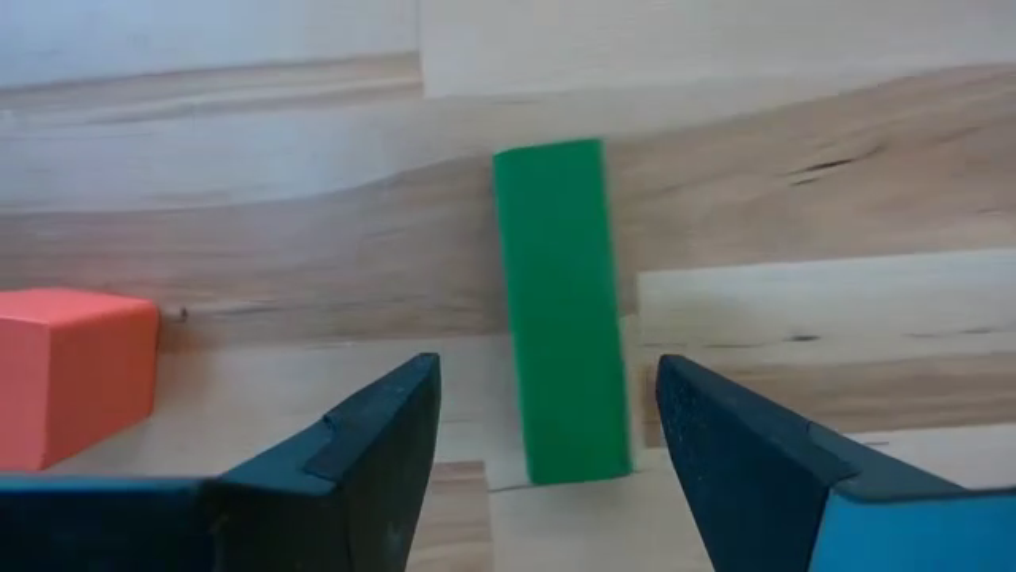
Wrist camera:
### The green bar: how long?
7cm

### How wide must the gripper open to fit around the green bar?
2cm

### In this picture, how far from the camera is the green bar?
11cm

